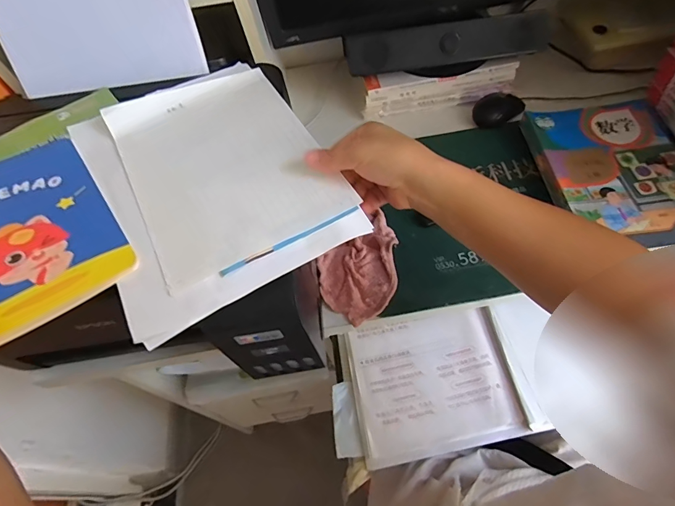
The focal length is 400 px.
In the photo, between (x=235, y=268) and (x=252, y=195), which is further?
(x=252, y=195)

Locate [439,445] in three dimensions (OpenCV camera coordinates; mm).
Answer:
(139, 259, 523)

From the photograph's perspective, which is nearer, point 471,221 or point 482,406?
point 471,221

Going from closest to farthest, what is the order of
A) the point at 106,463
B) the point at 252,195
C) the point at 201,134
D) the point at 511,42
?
the point at 252,195
the point at 201,134
the point at 511,42
the point at 106,463

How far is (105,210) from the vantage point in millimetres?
392

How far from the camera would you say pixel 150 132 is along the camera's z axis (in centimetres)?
44.7

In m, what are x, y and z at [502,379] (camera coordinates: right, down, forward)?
(0.235, 0.180, 0.543)

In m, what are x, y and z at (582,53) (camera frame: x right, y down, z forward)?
(0.436, -0.356, 0.666)

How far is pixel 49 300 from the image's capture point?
0.341 m

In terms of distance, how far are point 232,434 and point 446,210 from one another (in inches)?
41.23

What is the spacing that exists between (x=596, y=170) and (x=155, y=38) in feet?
1.946

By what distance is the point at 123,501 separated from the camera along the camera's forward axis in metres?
1.106

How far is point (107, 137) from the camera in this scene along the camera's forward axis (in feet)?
1.478

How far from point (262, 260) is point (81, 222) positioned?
178mm

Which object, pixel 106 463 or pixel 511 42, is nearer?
pixel 511 42

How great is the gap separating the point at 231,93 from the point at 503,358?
19.83 inches

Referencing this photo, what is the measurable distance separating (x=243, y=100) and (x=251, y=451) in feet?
3.165

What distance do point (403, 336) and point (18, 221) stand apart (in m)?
0.469

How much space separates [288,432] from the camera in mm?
1107

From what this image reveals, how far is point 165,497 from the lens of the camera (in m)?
1.102

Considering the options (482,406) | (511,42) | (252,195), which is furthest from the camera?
(511,42)

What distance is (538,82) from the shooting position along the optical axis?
66.0 cm

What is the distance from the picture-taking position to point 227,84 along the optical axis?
0.484 m
